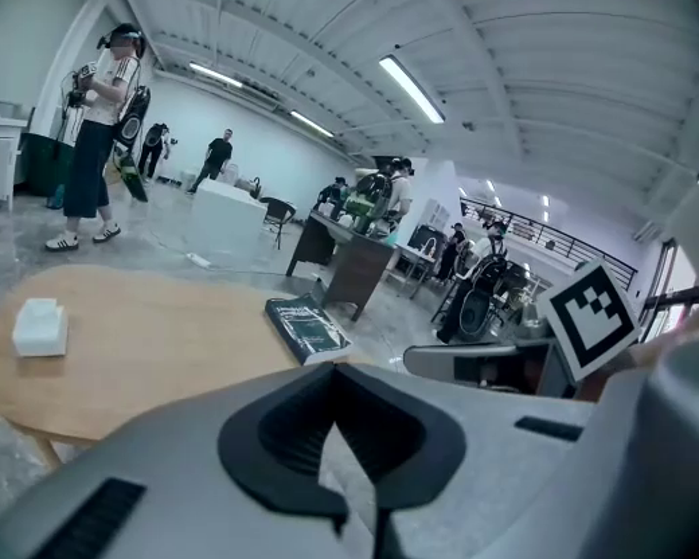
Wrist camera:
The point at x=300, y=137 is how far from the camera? 4.35 m.
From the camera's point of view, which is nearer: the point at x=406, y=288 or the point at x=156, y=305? The point at x=156, y=305.
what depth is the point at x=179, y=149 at 3.19 m.
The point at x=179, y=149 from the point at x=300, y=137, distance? 2.99 m.
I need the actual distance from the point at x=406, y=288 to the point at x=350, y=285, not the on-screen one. 2.46 m.
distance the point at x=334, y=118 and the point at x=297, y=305 4.89 m.
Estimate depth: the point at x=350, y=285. 1.58 m.
